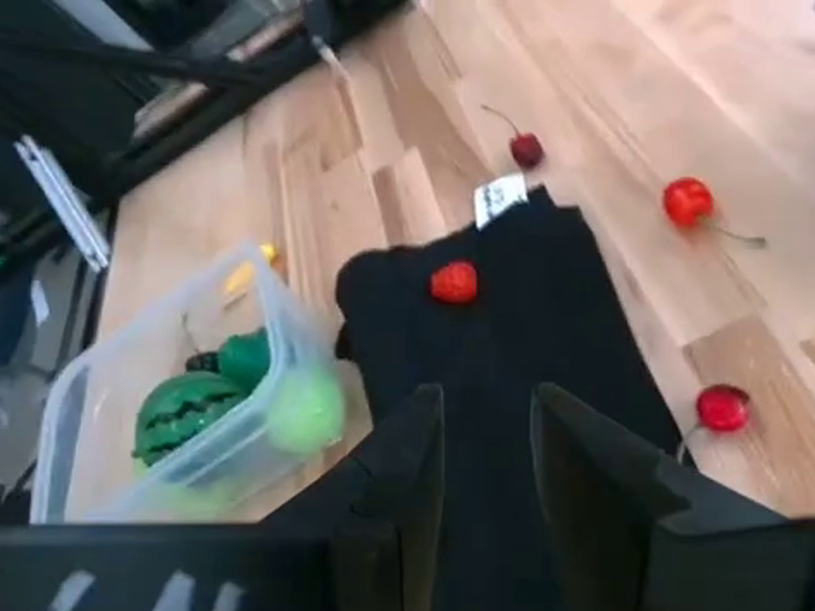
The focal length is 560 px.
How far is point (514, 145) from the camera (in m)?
0.37
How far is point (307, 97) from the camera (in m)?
0.57
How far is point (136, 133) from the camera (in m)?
0.69
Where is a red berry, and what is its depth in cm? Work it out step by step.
Location: (457, 284)
Edge pixels: (428, 282), (476, 282)
Size in the image = 476 − 428 = 48 px
True size ≈ 2.9 cm
Depth = focal length × true size ÷ size in the image = 560 × 2.9 ÷ 48 = 33.8 cm
